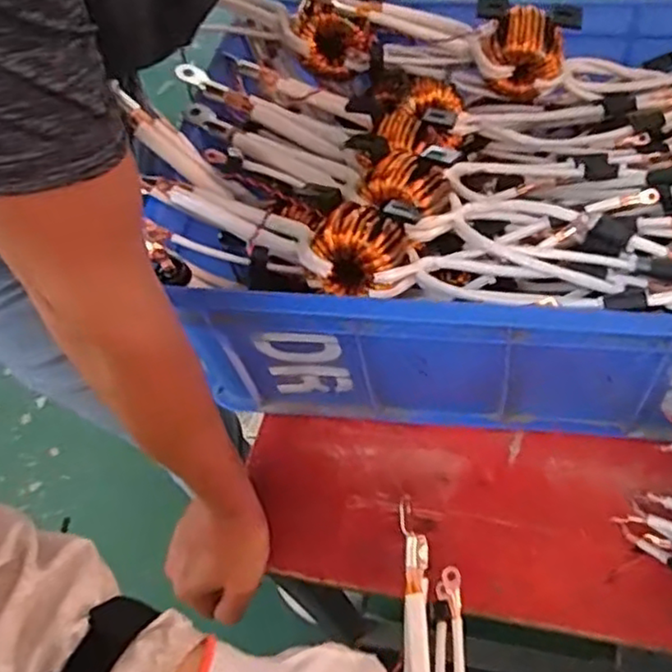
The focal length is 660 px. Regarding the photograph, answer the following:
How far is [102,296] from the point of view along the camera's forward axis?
1.352ft

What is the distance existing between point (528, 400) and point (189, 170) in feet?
1.22

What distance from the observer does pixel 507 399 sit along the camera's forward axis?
0.59 m

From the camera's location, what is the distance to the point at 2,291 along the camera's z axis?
69.9 centimetres

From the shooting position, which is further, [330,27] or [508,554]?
[330,27]

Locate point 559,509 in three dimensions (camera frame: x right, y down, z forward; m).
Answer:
(0.202, 0.157, 0.572)

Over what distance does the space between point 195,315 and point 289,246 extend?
0.321 ft

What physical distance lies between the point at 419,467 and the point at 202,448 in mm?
204

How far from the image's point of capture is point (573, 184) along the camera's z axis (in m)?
0.60

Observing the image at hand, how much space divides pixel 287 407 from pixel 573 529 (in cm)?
29.3

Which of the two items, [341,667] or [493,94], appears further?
[493,94]

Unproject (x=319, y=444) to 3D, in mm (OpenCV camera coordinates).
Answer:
(-13, 105, 644)

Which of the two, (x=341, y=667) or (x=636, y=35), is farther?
(x=636, y=35)

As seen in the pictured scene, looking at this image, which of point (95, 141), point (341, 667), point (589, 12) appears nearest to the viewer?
point (95, 141)

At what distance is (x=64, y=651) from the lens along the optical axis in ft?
1.12

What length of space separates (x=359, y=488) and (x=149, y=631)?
0.28 meters

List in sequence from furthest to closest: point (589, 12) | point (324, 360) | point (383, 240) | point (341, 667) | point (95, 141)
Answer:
point (589, 12), point (324, 360), point (383, 240), point (341, 667), point (95, 141)

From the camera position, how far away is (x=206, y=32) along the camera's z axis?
71.6 cm

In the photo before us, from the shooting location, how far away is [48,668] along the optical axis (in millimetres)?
342

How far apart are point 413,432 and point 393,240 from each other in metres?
0.21

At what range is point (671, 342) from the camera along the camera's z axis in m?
0.45

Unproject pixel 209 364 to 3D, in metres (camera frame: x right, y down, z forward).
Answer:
(-0.116, 0.026, 0.644)

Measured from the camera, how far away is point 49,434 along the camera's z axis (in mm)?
1638
